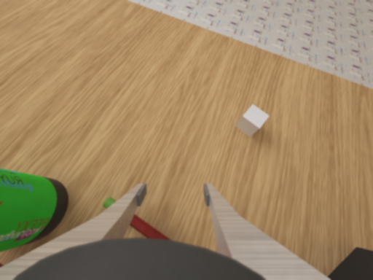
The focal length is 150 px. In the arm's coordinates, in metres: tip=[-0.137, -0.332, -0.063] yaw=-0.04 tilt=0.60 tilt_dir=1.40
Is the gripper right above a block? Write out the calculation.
Block: at (252, 120)
Where the gripper would land, going straight down: (174, 189)
Offset right in the image ≈ 0.079 m
Offset up in the image ≈ 0.068 m
Image right, in the arm's axes = (cos(yaw), sin(yaw)) = (cos(-0.04), sin(-0.04)) = (0.999, -0.040)
Image up, in the arm's axes = (-sin(yaw), cos(yaw)) = (0.040, 0.999)
Move = offset right × image right + offset up × image up = 0.079 × (0.999, -0.040) + 0.068 × (0.040, 0.999) = (0.082, 0.065) m
Goal = tip + move = (-0.137, -0.332) + (0.082, 0.065) = (-0.055, -0.267) m
Length of the move = √(0.082² + 0.065²) = 0.105 m
Lined up (within 0.02 m)? 0.105 ≥ 0.02, so no
